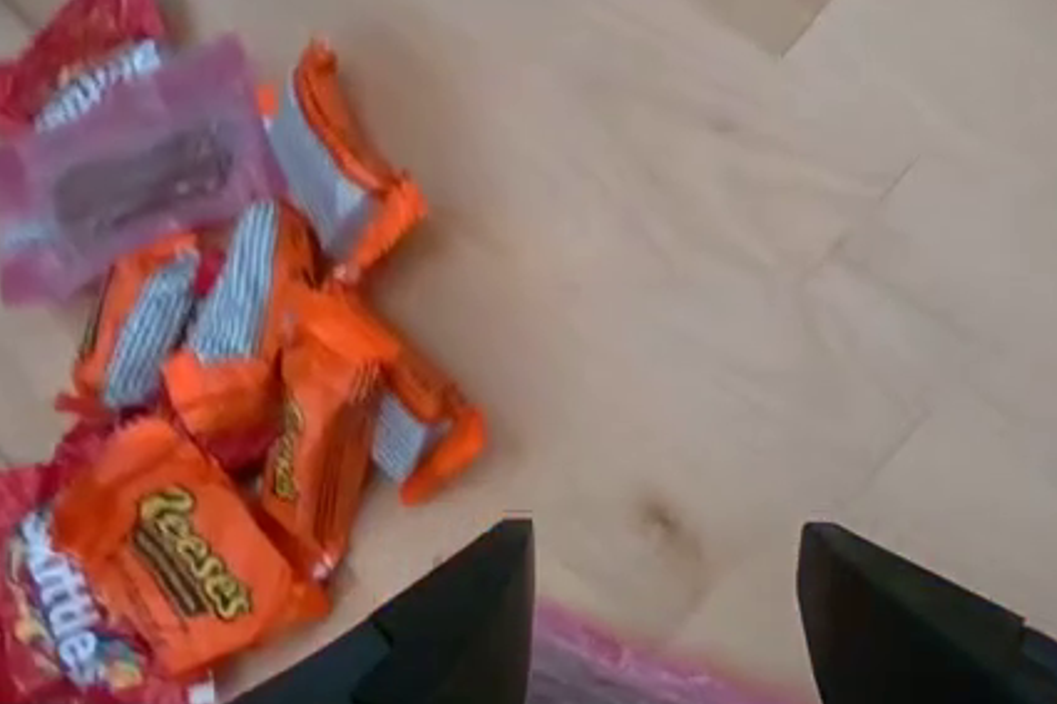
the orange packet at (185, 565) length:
7.1 cm
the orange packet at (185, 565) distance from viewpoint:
23.4 cm
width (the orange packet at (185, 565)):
5.0 cm
